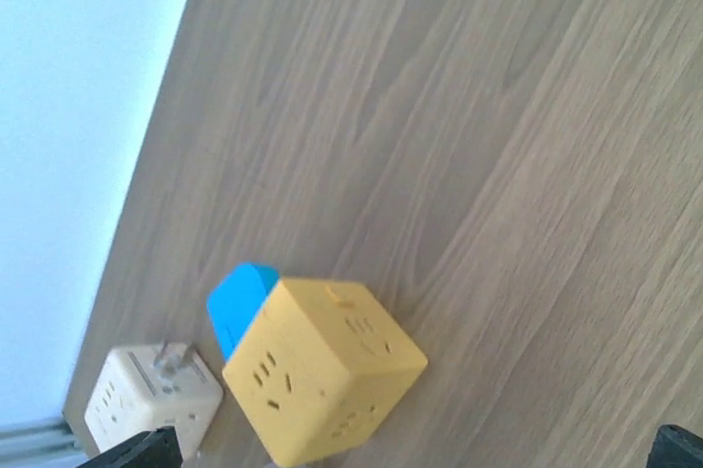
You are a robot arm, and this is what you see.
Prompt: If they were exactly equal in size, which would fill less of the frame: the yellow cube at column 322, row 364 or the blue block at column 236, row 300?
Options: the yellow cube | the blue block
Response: the blue block

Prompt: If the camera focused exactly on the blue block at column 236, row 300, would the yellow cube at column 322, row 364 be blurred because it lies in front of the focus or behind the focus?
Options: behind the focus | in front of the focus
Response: in front of the focus

